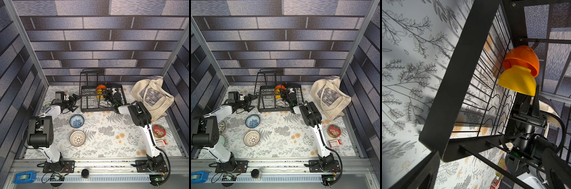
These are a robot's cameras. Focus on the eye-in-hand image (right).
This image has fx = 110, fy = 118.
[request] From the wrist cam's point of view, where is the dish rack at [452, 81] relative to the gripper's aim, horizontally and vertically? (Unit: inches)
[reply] Left by 2.0 in and up by 1.5 in.
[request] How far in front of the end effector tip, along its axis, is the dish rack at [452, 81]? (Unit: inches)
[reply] 2.7 in.
